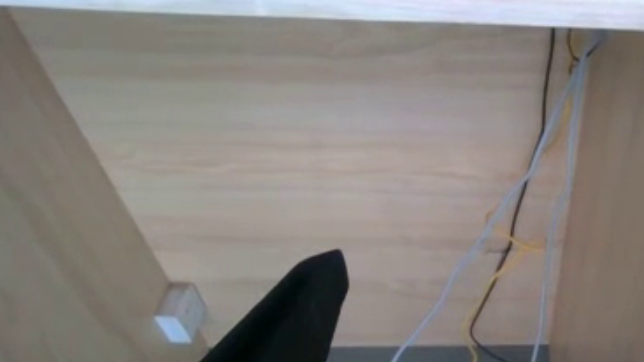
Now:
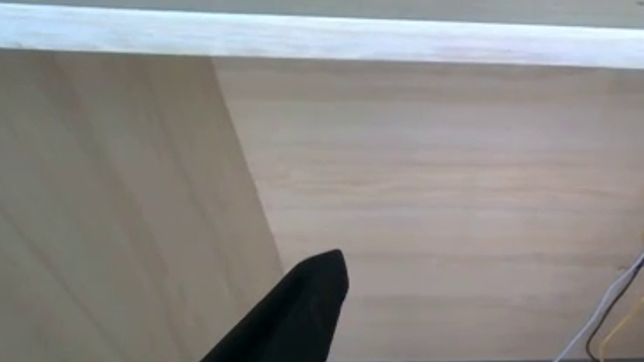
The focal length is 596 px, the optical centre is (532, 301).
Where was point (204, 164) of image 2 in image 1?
[15, 140]
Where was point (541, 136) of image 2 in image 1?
[375, 116]
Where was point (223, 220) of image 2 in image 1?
[47, 197]
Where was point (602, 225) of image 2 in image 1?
[459, 207]
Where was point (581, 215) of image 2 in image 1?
[435, 197]
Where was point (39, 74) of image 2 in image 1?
out of view
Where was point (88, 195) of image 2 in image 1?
out of view
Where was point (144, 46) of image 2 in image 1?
out of view
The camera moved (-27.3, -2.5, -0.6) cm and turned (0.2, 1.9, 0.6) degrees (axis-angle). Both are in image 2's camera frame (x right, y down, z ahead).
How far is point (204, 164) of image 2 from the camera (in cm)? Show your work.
In image 1: (15, 140)
Lens distortion: small
Without the rotation = (15, 140) rotated by (-0.2, -1.9, -0.6) degrees = (-22, 143)
Shift in x = -22 - 204 = -226 px
Pixels from centre = -22 - 532 = -554 px
Depth = (focal length * move right - pixels from centre * move ahead) / shift = (596 * (-27.3) - (-554) * (-0.6)) / (-226) = (-16270.8 - 332.4) / (-226) = -16603.2 / (-226) = 73.5 cm
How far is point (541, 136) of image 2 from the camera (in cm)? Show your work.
In image 1: (375, 116)
Lens distortion: small
Without the rotation = (375, 116) rotated by (-0.2, -1.9, -0.6) degrees = (352, 118)
Shift in x = 352 - 541 = -189 px
Pixels from centre = 352 - 532 = -180 px
Depth = (focal length * move right - pixels from centre * move ahead) / shift = (596 * (-27.3) - (-180) * (-0.6)) / (-189) = (-16270.8 - 108) / (-189) = -16378.8 / (-189) = 86.7 cm
